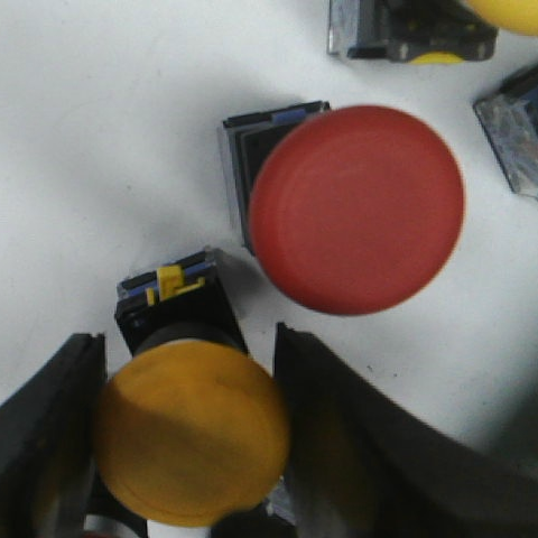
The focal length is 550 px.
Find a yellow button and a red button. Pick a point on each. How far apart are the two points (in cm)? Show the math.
Yellow button: pixel (191, 432), depth ~ 10.1 cm
Red button: pixel (358, 202), depth ~ 9.5 cm
Offset across the image ~ 5.1 cm
Depth offset = 10.1 - 9.5 = 0.6 cm
Distance = sqrt(offset across the image**2 + depth offset**2) = sqrt(5.1**2 + 0.6**2) = 5.1 cm
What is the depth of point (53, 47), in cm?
15.6
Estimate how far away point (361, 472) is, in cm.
7.8
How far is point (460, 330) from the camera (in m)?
0.19
